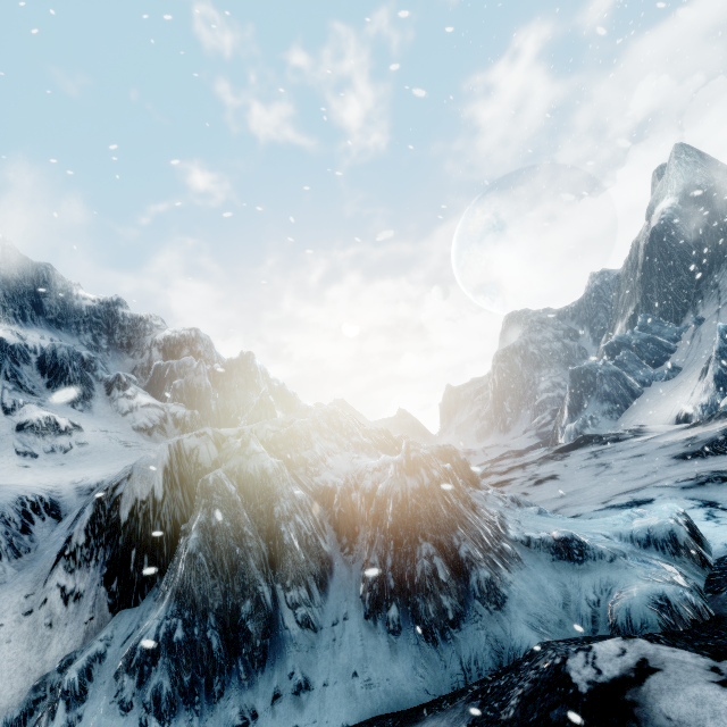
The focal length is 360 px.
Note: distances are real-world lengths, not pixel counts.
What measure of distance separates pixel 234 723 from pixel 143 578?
2.94m

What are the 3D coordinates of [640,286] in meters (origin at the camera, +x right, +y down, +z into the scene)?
(36.03, -9.99, 47.34)

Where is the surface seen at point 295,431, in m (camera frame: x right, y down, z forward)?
(-1.75, 1.75, 9.44)

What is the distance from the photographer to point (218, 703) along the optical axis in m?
4.82

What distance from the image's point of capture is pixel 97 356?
2709cm

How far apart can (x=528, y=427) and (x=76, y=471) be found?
6695cm

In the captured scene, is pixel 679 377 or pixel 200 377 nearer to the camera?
pixel 200 377

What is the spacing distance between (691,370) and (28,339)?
5069 centimetres

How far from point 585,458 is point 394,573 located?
21.0m

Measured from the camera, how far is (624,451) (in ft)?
69.2

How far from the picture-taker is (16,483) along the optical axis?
10.8 meters

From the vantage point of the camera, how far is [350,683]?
481 centimetres

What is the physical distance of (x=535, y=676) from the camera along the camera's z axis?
10.0 feet

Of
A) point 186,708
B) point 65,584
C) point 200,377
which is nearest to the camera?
point 186,708

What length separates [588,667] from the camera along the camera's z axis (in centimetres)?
286

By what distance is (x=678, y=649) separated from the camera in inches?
113

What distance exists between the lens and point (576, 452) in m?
24.4

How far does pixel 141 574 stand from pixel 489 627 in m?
5.79

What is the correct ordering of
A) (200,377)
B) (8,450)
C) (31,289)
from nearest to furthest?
1. (8,450)
2. (200,377)
3. (31,289)

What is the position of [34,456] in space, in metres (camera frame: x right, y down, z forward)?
(-12.23, 3.44, 13.52)

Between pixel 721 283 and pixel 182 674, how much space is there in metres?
54.2

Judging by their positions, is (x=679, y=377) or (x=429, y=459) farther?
(x=679, y=377)

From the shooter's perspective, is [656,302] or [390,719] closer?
[390,719]
